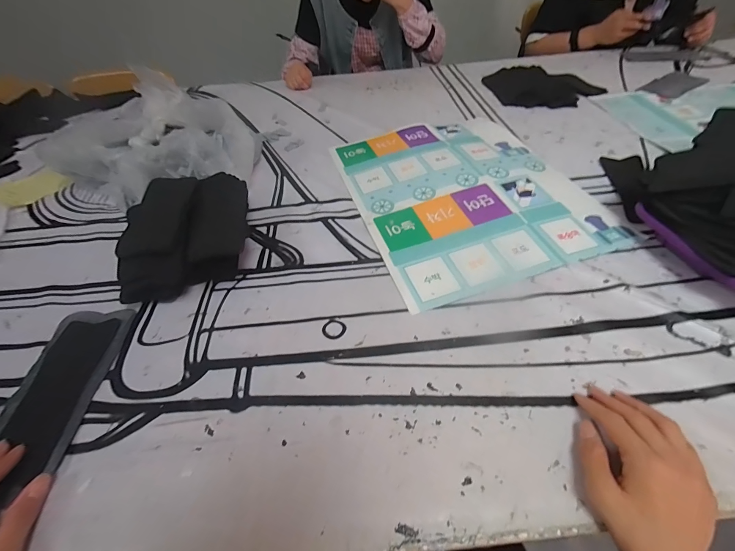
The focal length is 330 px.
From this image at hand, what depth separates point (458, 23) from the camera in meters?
2.240

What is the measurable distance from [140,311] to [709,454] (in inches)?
26.91

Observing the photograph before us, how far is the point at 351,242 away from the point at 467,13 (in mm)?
2532

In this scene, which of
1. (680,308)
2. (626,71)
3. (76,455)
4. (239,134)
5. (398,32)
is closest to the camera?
(76,455)

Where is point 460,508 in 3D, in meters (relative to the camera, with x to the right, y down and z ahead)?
(0.084, 0.208, 0.290)

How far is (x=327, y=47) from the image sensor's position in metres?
1.145

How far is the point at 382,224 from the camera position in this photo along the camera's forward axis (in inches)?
21.59

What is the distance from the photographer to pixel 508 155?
0.642 metres

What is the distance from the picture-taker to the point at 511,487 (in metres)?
0.297

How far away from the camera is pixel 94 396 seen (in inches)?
15.13

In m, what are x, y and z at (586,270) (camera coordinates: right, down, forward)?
(0.307, -0.008, 0.450)

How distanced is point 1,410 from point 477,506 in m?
0.535

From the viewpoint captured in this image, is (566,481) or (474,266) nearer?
(566,481)

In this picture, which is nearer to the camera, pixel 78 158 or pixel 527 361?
pixel 527 361

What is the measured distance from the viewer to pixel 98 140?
71.3 cm

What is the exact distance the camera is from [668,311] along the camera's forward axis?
398 mm

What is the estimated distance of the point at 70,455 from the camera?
34.5 centimetres

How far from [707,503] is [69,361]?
674mm

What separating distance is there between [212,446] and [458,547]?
0.253 metres

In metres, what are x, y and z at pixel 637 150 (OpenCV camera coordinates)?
(0.530, -0.245, 0.630)

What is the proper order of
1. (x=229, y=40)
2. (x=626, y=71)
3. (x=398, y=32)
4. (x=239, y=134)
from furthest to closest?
(x=229, y=40) > (x=398, y=32) > (x=626, y=71) > (x=239, y=134)

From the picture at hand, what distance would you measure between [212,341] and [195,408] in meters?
0.088

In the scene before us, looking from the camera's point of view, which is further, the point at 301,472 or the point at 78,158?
the point at 78,158
